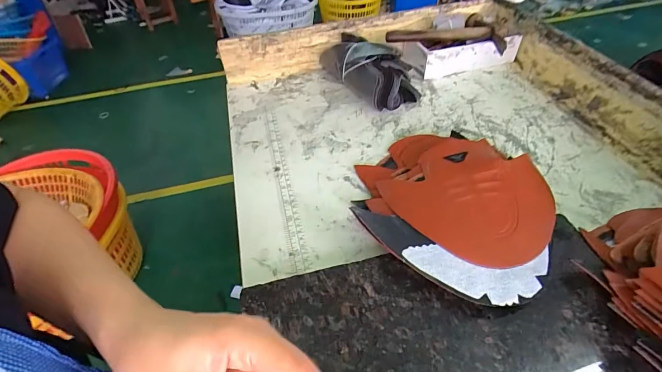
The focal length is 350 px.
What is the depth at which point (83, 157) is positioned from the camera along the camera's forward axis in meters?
1.153

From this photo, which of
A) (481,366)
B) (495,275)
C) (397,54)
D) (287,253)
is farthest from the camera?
(397,54)

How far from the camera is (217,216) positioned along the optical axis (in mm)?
1553

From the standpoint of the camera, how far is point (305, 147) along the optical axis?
1.731 ft

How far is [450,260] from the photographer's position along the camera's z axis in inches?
13.31

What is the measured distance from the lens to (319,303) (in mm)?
338

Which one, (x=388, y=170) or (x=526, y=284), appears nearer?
(x=526, y=284)

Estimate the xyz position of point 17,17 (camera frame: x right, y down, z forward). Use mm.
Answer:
(-1637, -881, 1853)

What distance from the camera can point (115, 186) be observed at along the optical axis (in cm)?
114.9

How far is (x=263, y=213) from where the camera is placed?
0.443 metres

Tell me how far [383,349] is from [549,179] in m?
0.322

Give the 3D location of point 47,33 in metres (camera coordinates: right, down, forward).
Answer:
(-1.642, -0.882, 2.052)

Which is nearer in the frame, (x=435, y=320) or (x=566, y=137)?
(x=435, y=320)

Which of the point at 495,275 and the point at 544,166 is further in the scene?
the point at 544,166

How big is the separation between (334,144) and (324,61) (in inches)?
8.48

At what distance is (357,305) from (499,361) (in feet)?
0.411

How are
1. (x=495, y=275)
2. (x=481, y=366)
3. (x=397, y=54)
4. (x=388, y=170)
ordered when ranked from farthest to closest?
(x=397, y=54) > (x=388, y=170) > (x=495, y=275) > (x=481, y=366)

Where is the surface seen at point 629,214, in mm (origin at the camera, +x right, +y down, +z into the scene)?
(342, 32, 407)

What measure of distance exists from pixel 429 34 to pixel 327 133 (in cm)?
25.7

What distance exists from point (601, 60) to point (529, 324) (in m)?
0.421

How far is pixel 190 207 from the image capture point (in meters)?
1.550

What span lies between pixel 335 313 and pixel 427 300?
0.088m

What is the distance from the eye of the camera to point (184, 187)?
1.564 metres
